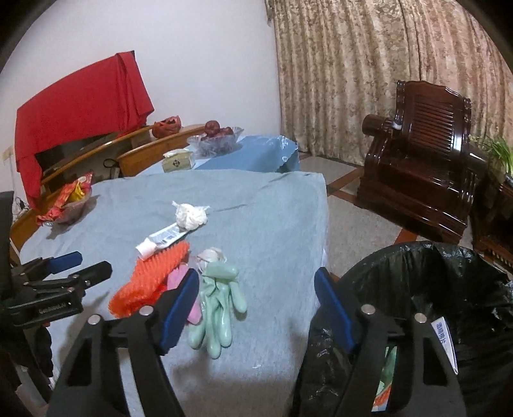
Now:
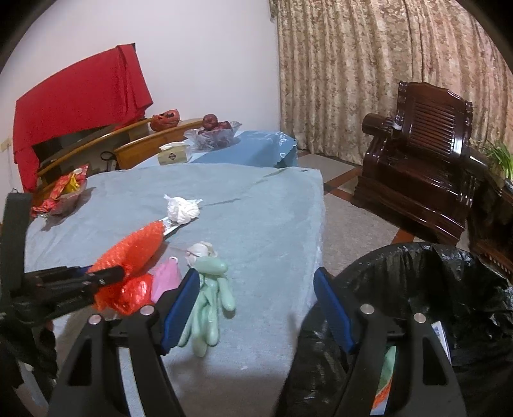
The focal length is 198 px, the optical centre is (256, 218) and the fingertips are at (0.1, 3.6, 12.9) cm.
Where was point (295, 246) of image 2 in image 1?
[302, 250]
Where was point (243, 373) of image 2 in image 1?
[257, 371]
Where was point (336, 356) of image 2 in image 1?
[344, 352]
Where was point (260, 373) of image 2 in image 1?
[274, 371]
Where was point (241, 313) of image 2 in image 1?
[253, 315]
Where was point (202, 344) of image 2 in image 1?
[216, 345]
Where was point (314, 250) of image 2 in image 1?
[320, 253]
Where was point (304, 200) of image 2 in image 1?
[309, 205]
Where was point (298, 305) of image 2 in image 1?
[307, 306]
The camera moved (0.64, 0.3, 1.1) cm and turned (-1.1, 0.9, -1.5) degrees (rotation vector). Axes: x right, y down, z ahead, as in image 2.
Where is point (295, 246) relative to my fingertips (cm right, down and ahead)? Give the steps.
Match in image 1: (302, 250)
Lens distortion: small
With the camera's turn undone = (302, 250) rotated by (1.1, -0.9, 1.5) degrees = (298, 247)
Shift in x = 298 - 295 = 3 px, too small to triangulate
Depth ≈ 25.4 cm
Right of the camera = (x - centre x) × depth / focal length = (295 - 256) × 25.4 / 198 = 5.0 cm
Down from the camera = (y - centre y) × depth / focal length = (246 - 218) × 25.4 / 198 = 3.6 cm
From the fingertips = (right, down, depth) - fingertips = (5.0, 3.6, 25.4) - (0.1, 3.6, 12.9) = (4.9, 0.0, 12.5) cm
Between the fingers? no
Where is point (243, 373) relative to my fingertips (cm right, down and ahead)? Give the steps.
Match in image 1: (257, 371)
Lens distortion: too large to triangulate
Depth ≈ 13.5 cm
Right of the camera ≈ -1.1 cm
Down from the camera ≈ 13.6 cm
From the fingertips = (right, down, depth) - fingertips = (-1.1, 13.6, 13.5) - (0.1, 3.6, 12.9) = (-1.2, 10.0, 0.6) cm
Between the fingers? no
